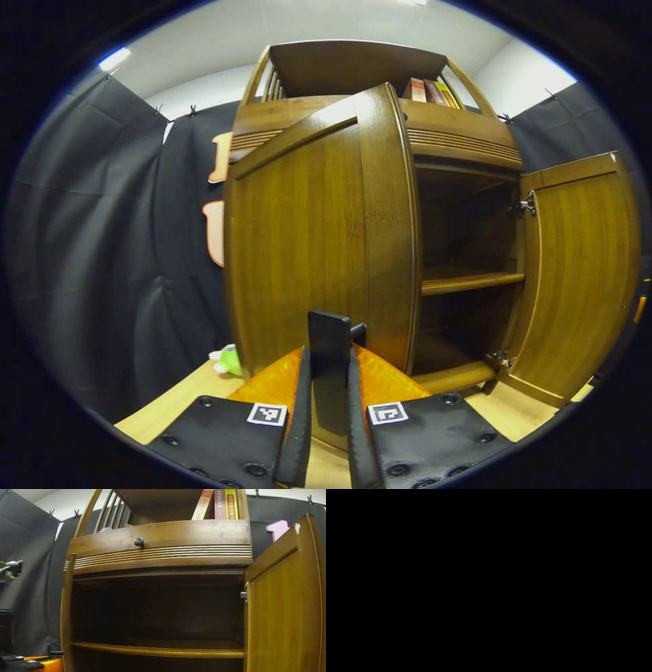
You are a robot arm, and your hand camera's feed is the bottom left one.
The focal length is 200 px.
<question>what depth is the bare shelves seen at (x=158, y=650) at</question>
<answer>0.473 m</answer>
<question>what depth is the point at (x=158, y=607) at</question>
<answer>0.836 m</answer>
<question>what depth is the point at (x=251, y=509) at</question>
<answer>1.043 m</answer>
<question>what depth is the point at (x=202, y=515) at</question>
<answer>0.683 m</answer>
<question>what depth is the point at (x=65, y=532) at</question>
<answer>1.368 m</answer>
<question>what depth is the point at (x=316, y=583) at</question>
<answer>0.140 m</answer>
